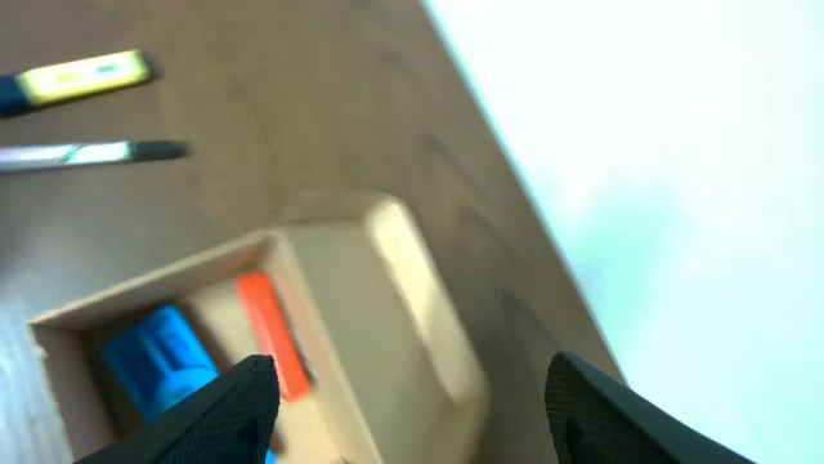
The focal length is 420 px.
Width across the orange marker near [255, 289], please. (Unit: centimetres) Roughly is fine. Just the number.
2
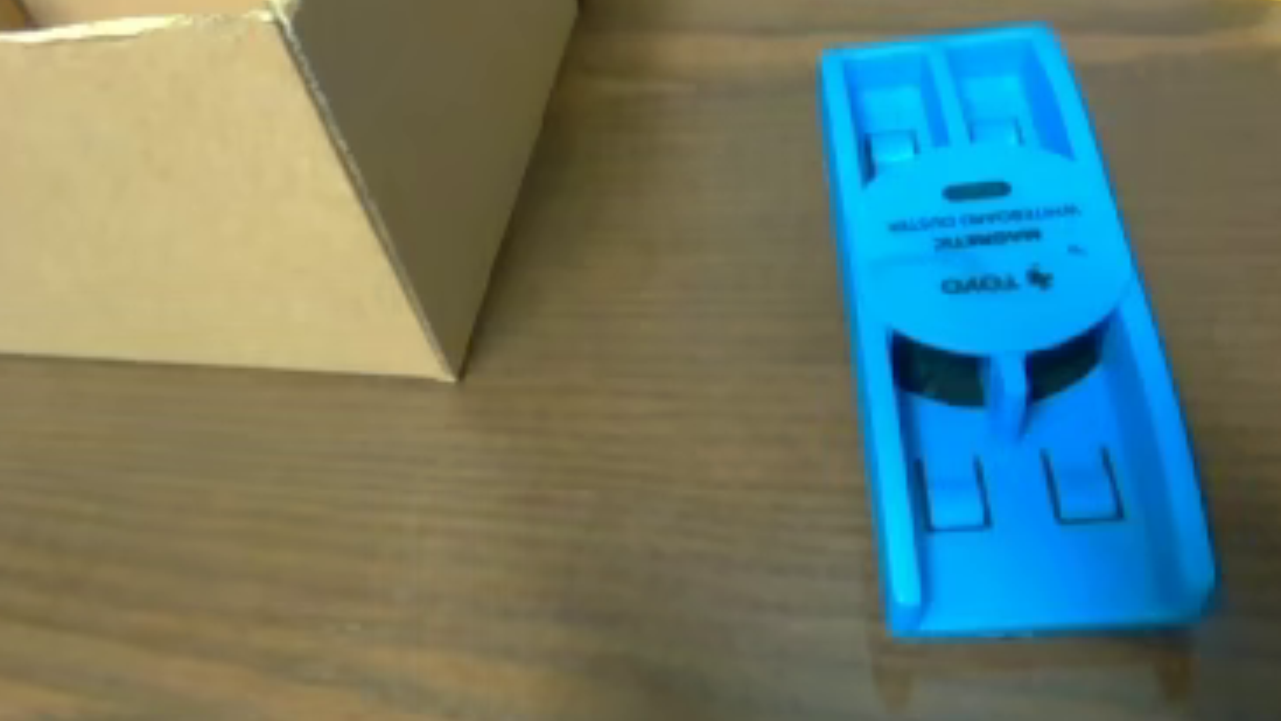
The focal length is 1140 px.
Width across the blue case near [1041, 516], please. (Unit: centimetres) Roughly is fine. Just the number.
5
